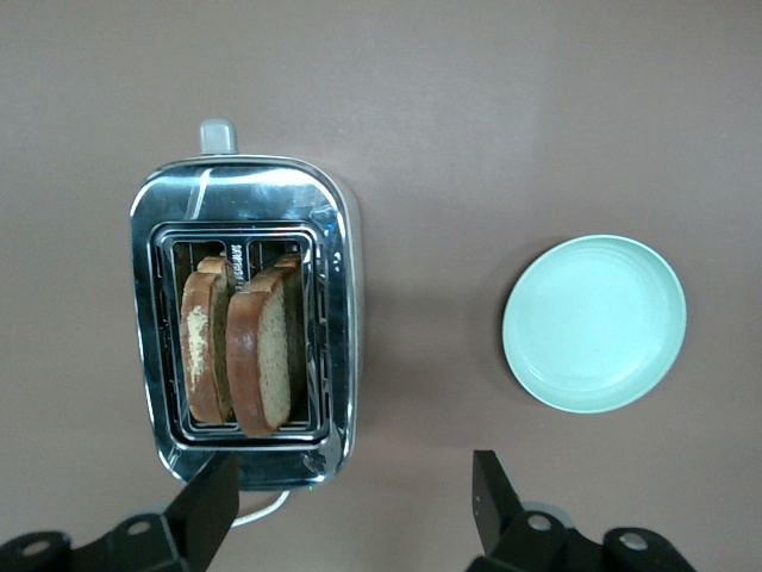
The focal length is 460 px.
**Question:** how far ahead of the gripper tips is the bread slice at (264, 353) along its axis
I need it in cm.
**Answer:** 12.7

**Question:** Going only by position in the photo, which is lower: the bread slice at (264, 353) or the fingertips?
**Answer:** The fingertips.

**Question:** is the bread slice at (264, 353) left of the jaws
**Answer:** Yes.

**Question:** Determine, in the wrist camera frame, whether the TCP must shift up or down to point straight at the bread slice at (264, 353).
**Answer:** up

